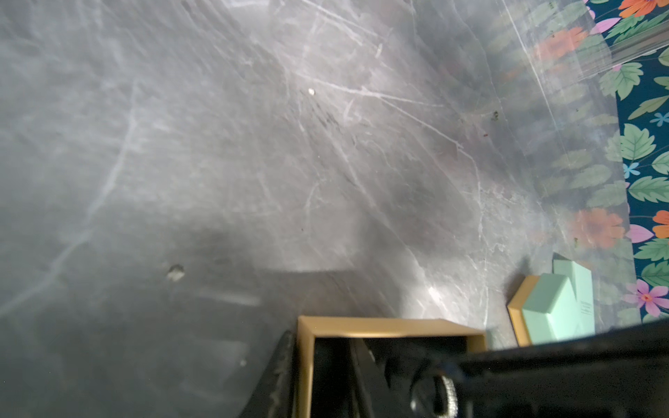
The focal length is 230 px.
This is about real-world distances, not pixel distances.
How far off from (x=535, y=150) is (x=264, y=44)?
247 mm

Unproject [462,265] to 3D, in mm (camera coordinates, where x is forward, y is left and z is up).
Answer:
(145, -86, -33)

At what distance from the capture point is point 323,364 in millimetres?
82

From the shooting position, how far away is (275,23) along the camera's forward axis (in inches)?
3.85

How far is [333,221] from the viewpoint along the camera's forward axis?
0.10m

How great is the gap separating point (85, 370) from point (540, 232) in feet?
0.95

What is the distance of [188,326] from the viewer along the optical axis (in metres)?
0.07

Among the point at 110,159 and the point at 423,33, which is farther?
the point at 423,33

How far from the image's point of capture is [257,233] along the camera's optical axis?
8.7 centimetres

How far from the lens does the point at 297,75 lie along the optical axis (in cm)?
10.1

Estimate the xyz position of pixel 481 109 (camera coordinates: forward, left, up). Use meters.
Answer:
(0.172, -0.116, 0.069)

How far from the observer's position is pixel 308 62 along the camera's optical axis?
0.340 ft

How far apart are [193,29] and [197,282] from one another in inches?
3.22

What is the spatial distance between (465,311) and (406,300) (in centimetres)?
5.2

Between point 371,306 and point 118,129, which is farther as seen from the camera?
point 371,306

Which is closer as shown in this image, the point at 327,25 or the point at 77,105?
the point at 77,105

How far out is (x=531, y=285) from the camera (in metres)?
0.17

